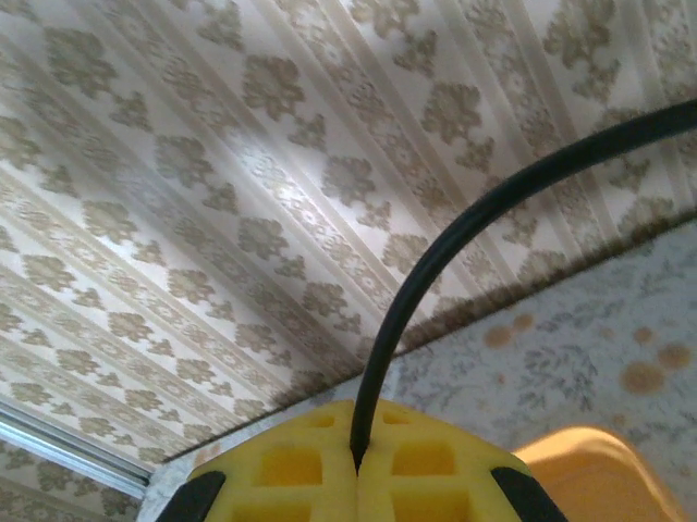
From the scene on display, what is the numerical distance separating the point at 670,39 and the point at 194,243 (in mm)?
582

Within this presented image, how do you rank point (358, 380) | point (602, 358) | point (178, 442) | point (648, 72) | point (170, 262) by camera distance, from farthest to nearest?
point (178, 442)
point (358, 380)
point (170, 262)
point (602, 358)
point (648, 72)

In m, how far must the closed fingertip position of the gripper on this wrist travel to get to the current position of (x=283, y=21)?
0.419

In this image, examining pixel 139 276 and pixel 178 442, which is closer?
pixel 139 276

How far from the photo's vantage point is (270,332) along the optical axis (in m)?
0.669

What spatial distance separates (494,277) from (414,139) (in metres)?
0.243

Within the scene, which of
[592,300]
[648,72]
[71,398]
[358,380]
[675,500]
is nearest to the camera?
[675,500]

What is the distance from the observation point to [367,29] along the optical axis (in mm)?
413

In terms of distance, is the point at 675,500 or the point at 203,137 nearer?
the point at 675,500

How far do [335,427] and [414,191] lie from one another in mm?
466

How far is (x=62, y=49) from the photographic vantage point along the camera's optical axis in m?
0.421

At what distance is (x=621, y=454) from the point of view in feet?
1.194

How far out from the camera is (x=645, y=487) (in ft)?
1.238

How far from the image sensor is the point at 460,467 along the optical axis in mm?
66

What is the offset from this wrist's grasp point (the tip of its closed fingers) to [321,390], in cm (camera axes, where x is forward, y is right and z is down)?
(66.4, -5.4, 19.7)

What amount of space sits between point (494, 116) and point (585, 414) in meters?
0.340

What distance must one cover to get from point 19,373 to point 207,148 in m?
0.574

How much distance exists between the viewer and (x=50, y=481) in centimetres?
79.7

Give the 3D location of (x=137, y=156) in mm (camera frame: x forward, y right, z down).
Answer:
(490, -248, -122)

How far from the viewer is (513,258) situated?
1.920ft

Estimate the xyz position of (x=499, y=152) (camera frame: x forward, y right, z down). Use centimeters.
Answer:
(49.2, 17.1, -12.5)

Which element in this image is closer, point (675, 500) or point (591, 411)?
point (675, 500)

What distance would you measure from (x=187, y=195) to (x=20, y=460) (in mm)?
655

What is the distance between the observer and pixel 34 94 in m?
0.447

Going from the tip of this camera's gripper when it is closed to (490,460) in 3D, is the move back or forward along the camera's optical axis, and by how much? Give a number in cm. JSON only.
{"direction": "back", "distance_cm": 2.8}

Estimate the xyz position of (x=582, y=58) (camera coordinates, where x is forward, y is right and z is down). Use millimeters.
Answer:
(430, 236, -207)

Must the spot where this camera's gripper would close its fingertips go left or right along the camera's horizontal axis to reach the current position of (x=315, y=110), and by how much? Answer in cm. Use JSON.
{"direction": "left", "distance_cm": 4.1}
